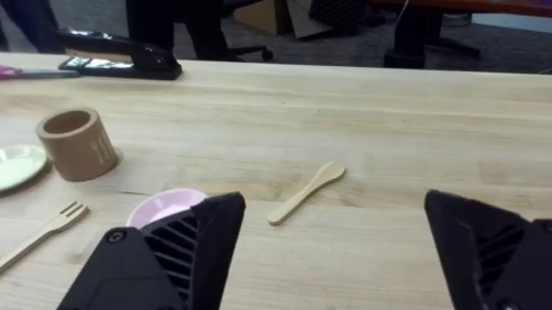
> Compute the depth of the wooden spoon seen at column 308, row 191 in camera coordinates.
41.0 centimeters.
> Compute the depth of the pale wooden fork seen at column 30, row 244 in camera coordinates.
35.9 centimeters.
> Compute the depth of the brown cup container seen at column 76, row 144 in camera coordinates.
40.4 centimeters.
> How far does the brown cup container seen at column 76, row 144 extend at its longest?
8.0 centimeters.
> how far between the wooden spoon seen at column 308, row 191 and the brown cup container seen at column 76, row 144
23.8 centimeters.
